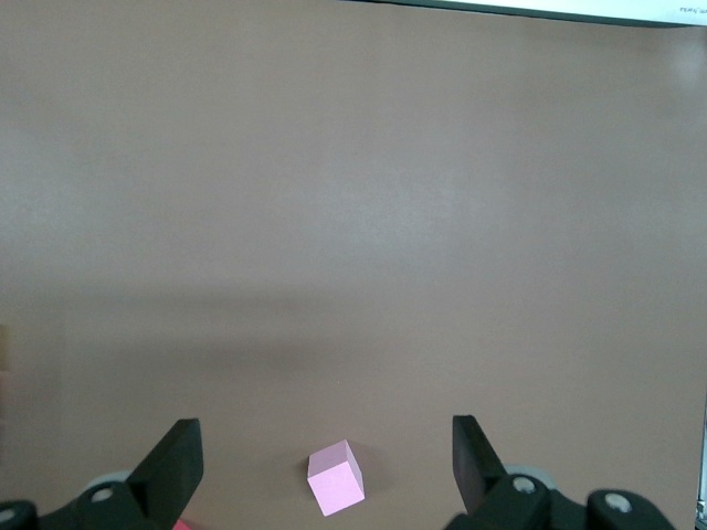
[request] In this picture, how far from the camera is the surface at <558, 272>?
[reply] Close to 64.2 cm.
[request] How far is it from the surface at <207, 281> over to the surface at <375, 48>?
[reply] They're about 40.9 cm apart.
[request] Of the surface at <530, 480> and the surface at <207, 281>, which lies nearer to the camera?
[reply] Looks like the surface at <530, 480>.
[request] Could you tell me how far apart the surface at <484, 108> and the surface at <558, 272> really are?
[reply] Roughly 26.7 cm.
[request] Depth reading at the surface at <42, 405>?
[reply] Close to 60.2 cm.
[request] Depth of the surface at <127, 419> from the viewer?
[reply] 61.2 cm from the camera.
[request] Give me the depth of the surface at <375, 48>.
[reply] The surface at <375, 48> sits about 60.6 cm away.
